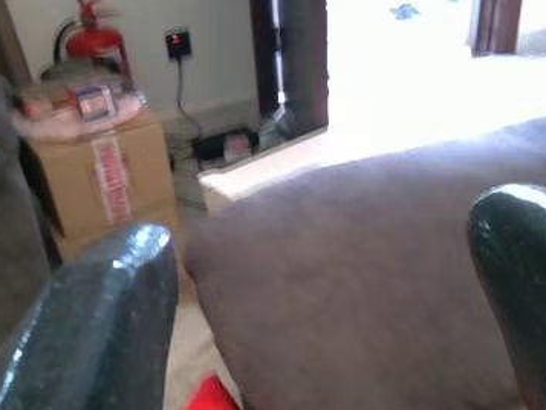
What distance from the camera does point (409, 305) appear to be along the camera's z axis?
0.48 meters

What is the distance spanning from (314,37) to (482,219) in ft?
3.73

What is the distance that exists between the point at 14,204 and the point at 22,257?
87mm

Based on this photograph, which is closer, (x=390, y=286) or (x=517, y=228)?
(x=517, y=228)

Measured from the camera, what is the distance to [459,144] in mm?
638

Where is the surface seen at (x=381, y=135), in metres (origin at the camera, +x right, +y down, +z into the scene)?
(0.206, -0.132, 1.207)

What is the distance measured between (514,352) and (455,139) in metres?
0.59

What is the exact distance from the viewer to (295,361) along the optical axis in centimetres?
45.9

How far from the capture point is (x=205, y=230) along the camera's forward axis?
56.6 centimetres

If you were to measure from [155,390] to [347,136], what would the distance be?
3.785 feet

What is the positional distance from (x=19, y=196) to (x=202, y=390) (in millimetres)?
508

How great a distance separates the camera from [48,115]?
121.2 centimetres

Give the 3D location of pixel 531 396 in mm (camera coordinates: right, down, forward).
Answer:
(36, 27, 84)

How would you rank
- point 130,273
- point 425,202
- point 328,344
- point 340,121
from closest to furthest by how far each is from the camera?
point 130,273, point 328,344, point 425,202, point 340,121

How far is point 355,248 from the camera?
505 millimetres

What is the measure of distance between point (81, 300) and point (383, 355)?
42.2 centimetres

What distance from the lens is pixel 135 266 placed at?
0.253ft

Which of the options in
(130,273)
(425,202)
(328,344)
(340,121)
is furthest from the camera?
(340,121)

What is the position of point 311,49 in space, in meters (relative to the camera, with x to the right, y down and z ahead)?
(0.070, -0.290, 1.200)

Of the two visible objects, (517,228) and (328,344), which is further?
(328,344)

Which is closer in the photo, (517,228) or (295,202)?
(517,228)

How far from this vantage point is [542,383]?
0.08 metres

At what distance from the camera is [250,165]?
3.741ft
